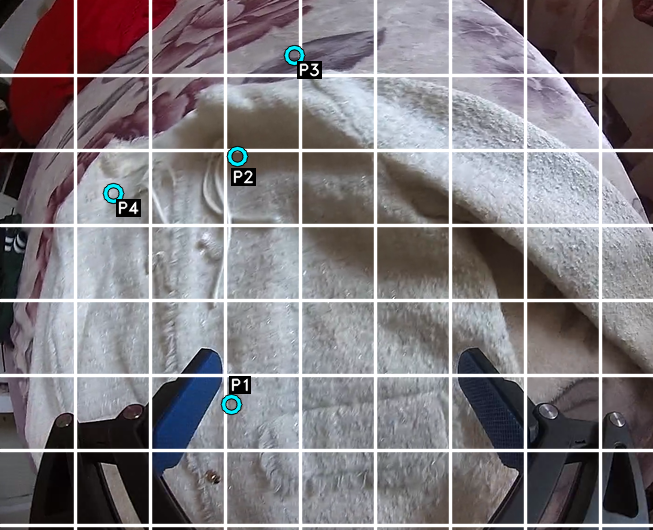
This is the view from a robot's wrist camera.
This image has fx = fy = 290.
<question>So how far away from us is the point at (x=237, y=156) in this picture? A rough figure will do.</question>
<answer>Roughly 31 cm</answer>
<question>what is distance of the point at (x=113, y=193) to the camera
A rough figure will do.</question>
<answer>Roughly 34 cm</answer>
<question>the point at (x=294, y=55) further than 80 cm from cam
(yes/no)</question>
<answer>No</answer>
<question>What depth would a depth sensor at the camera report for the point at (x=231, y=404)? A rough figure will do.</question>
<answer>Roughly 22 cm</answer>
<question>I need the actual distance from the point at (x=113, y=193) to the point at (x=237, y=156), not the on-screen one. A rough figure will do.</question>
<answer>Roughly 22 cm</answer>
